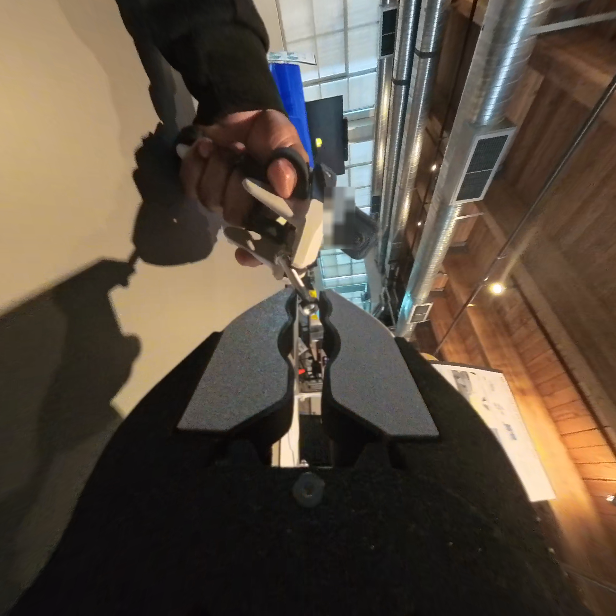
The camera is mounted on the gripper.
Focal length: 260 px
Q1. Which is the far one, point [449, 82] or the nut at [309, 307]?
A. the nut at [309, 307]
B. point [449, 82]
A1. B.

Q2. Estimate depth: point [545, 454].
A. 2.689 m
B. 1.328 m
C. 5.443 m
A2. A.

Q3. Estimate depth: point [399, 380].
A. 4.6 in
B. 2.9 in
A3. B.

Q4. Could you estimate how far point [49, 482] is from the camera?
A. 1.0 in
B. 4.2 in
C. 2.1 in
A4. B.

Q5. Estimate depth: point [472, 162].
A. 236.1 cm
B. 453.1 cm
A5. A.

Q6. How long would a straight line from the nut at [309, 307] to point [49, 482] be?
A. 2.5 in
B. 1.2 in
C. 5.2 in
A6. C.

